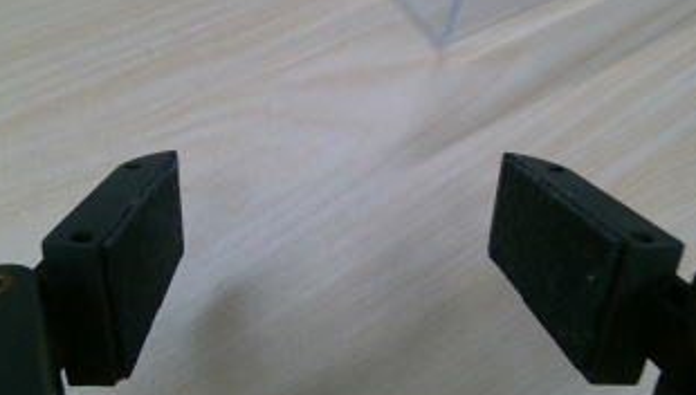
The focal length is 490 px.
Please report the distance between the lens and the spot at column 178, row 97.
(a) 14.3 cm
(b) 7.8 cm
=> (a) 14.3 cm
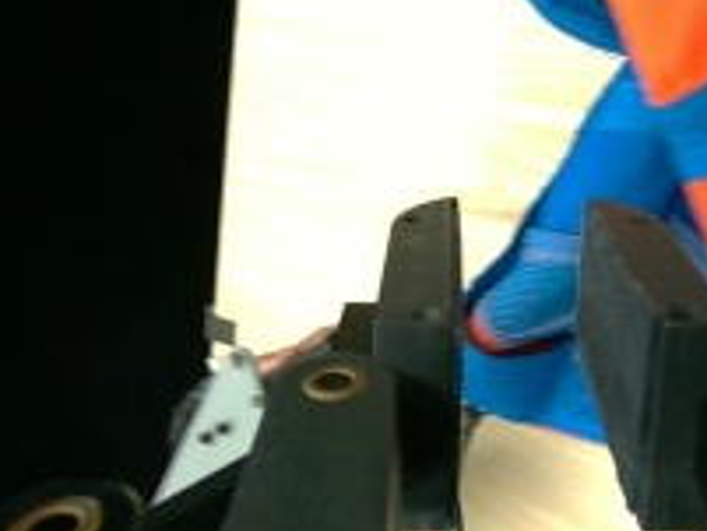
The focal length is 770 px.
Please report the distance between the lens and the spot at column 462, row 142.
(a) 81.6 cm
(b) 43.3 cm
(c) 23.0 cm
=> (b) 43.3 cm
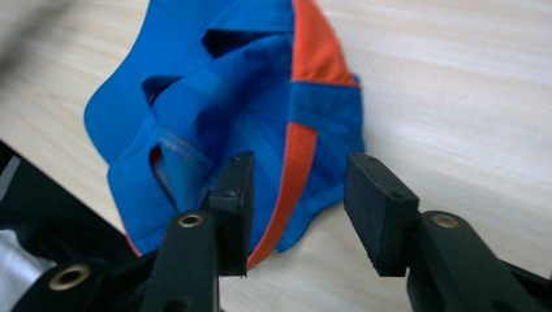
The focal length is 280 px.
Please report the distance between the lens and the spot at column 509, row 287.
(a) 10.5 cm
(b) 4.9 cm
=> (b) 4.9 cm
